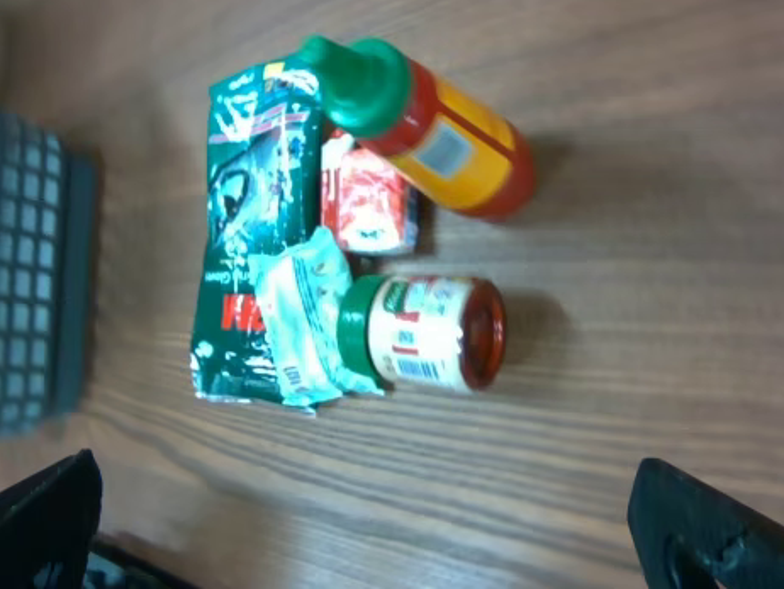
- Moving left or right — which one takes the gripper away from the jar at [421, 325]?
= left
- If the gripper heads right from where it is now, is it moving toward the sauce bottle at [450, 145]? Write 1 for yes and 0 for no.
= 1
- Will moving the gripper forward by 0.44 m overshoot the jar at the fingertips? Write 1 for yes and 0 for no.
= 1
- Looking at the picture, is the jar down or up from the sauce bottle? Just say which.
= down
